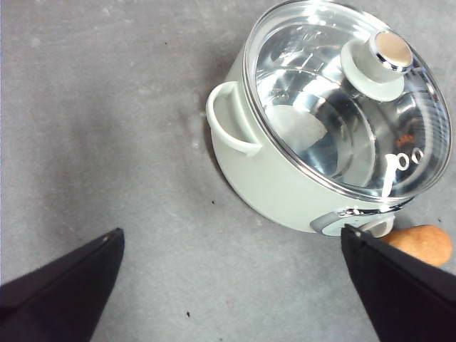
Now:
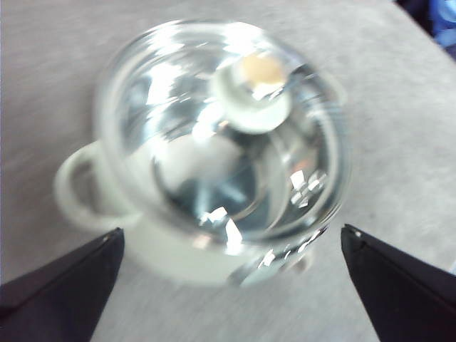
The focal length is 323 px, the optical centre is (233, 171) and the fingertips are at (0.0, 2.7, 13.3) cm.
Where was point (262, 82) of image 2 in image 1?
[388, 57]
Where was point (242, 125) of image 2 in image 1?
[362, 91]
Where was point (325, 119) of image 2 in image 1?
[424, 112]
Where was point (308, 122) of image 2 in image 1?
[404, 111]
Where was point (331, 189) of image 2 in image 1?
[423, 169]
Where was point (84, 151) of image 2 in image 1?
[227, 85]
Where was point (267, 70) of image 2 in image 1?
[398, 47]
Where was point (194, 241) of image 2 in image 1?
[303, 172]
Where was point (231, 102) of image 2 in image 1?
[355, 72]
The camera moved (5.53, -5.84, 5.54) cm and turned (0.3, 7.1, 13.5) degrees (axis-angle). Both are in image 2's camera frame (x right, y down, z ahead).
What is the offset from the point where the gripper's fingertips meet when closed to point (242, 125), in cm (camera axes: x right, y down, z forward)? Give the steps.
Same point in image 1: (362, 91)
Lens distortion: small
With the camera's turn undone = (362, 91) rotated by (-0.3, -7.1, -13.5) degrees = (297, 73)
Shift in x = 297 - 242 = 55 px
Pixels from centre = 297 - 233 = 64 px
Depth = (focal length * move right - pixels from centre * move ahead) / shift = (323 * 5.53 - 64 * 5.54) / 55 = (1786.19 - 354.56) / 55 = 1431.63 / 55 = 26.0 cm
Right of the camera = (x - centre x) * depth / focal length = (242 - 233) * 26.0 / 323 = 0.7 cm
Down from the camera = (y - centre y) * depth / focal length = (125 - 171) * 26.0 / 323 = -3.7 cm
From the fingertips = (right, down, depth) - fingertips = (0.7, -3.7, 26.0) - (0.0, 2.7, 13.3) = (0.7, -6.4, 12.7) cm
Between the fingers? no
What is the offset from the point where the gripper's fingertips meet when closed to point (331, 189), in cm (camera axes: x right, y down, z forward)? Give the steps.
Same point in image 1: (423, 169)
Lens distortion: small
With the camera's turn undone = (423, 169) rotated by (-0.3, -7.1, -13.5) degrees = (368, 134)
Shift in y = 134 - 189 = -55 px
Pixels from centre = 134 - 171 = -37 px
Depth = (focal length * move down - pixels from centre * move ahead) / shift = (323 * (-5.84) - (-37) * 5.54) / (-55) = (-1886.32 - (-204.98)) / (-55) = -1681.34 / (-55) = 30.6 cm
Right of the camera = (x - centre x) * depth / focal length = (331 - 233) * 30.6 / 323 = 9.3 cm
Down from the camera = (y - centre y) * depth / focal length = (189 - 171) * 30.6 / 323 = 1.7 cm
From the fingertips = (right, down, depth) - fingertips = (9.3, 1.7, 30.6) - (0.0, 2.7, 13.3) = (9.3, -1.0, 17.3) cm
Between the fingers? no
